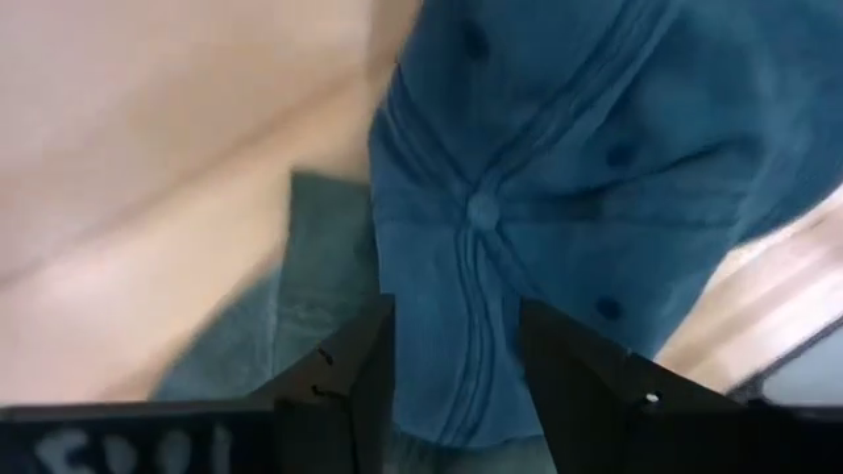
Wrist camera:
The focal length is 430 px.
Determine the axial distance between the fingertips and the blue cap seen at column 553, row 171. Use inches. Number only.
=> 2.2
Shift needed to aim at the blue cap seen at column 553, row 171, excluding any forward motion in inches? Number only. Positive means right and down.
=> (1.4, -1.0)
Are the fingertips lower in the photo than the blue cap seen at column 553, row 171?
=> yes
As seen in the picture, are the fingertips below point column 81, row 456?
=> no
